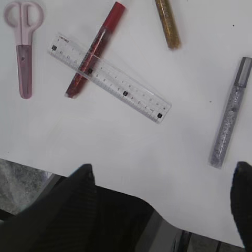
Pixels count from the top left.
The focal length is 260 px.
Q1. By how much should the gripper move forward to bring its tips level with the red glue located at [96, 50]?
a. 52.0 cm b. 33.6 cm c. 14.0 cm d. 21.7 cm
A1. d

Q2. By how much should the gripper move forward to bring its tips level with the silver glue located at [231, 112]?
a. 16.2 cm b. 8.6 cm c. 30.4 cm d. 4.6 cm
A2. a

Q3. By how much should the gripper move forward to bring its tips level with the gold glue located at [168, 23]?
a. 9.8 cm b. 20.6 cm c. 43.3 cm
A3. b

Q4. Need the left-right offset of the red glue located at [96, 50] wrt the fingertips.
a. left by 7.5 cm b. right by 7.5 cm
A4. a

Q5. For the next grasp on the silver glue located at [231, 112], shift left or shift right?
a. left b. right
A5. b

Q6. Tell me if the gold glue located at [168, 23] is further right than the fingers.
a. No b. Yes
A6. b

